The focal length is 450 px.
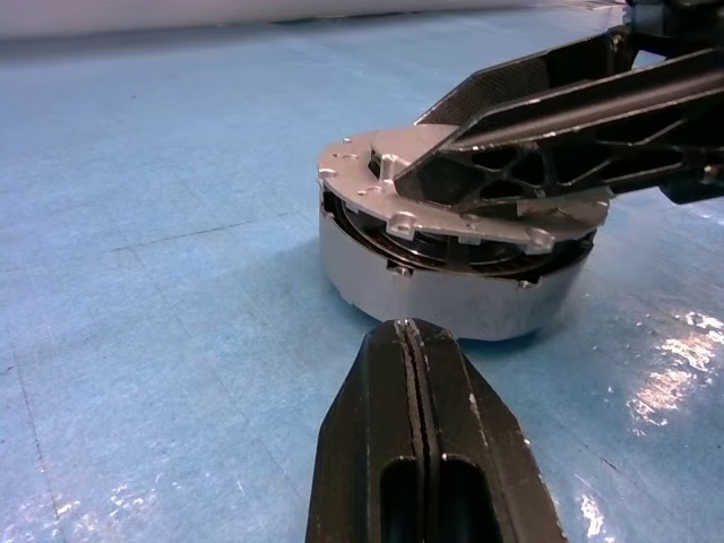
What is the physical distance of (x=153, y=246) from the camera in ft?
0.609

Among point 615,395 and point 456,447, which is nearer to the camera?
point 456,447

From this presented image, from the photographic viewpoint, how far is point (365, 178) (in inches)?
5.51

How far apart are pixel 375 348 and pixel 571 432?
0.080m

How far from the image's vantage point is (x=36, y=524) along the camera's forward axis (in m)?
0.101

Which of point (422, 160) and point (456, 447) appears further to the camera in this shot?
point (422, 160)

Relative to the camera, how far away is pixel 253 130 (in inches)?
11.46

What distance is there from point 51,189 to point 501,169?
22.1 cm

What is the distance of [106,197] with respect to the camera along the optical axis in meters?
0.216

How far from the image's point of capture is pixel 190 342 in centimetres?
14.5

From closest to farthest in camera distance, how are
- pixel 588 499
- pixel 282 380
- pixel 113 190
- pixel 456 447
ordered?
pixel 456 447 < pixel 588 499 < pixel 282 380 < pixel 113 190

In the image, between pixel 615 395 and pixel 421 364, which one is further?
pixel 615 395

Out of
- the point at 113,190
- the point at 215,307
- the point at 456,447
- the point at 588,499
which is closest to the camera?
the point at 456,447

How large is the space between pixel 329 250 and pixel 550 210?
68 millimetres

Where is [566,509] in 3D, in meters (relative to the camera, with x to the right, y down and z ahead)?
(0.052, 0.058, 0.110)

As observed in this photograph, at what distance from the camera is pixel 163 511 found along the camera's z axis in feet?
0.343

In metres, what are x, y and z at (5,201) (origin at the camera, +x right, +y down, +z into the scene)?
(-0.171, -0.037, 0.210)

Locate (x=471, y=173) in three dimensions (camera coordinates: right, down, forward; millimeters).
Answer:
(28, -26, 113)

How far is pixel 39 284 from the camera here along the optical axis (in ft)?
0.536

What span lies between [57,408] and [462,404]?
0.117m

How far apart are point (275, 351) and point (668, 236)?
0.647 feet

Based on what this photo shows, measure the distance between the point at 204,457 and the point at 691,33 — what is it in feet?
0.573

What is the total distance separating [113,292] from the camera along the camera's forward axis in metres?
0.162
